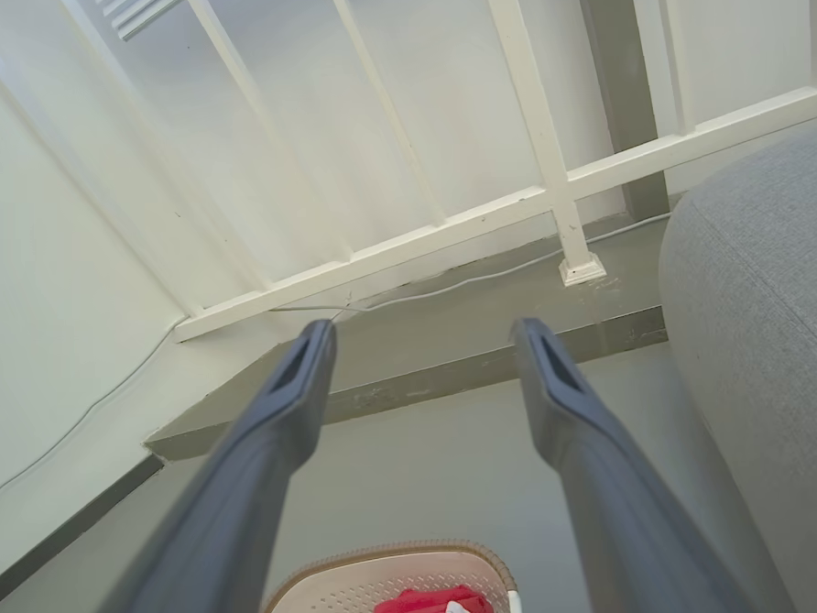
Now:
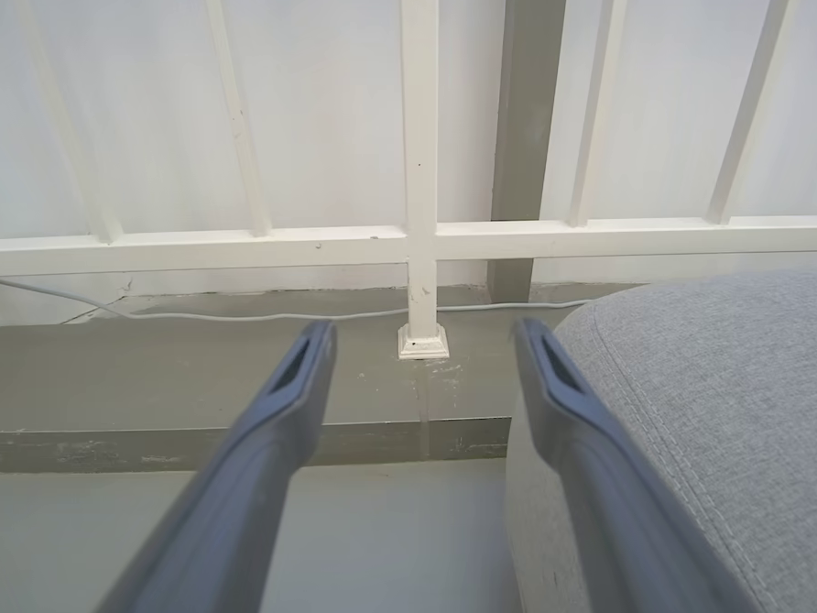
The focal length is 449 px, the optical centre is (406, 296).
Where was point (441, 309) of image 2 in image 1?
[590, 240]
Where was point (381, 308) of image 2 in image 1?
[539, 255]
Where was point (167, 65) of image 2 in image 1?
[337, 131]
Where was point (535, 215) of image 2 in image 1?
[652, 134]
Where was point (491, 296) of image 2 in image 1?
[632, 216]
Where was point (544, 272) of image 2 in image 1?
[679, 181]
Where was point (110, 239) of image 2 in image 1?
[347, 258]
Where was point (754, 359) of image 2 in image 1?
[785, 188]
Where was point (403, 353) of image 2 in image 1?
[567, 281]
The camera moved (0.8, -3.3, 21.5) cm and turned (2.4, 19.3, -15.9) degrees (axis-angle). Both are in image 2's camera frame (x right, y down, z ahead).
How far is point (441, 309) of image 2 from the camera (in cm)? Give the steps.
In image 1: (590, 240)
Lens distortion: small
Without the rotation = (590, 240) rotated by (-2.4, -19.3, 15.9) degrees = (436, 291)
Disparity in y = 291 - 309 = -18 px
Pixels from centre = 291 - 296 = -5 px
Depth = (focal length * move down - pixels from centre * move ahead) / disparity = (449 * (-3.3) - (-5) * 21.5) / (-18) = (-1481.7 - (-107.5)) / (-18) = -1374.2 / (-18) = 76.3 cm
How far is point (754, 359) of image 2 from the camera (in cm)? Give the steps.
In image 1: (785, 188)
Lens distortion: too large to triangulate
Estimated depth ≈ 22.0 cm
